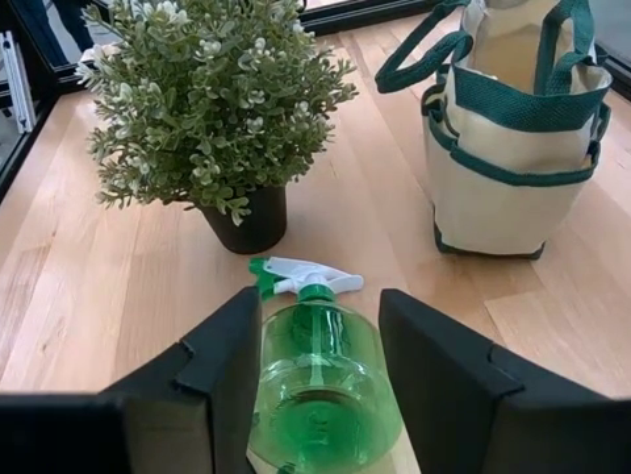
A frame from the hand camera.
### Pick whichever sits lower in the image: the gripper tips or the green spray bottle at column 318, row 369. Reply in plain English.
The green spray bottle at column 318, row 369 is lower in the image.

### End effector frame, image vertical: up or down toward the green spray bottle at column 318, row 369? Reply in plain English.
In this camera frame, the fingers aim at the green spray bottle at column 318, row 369 once they move down.

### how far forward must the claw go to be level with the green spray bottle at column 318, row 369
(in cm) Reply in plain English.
The fingertips would come level with the green spray bottle at column 318, row 369 after a forward move of 7.2 cm.

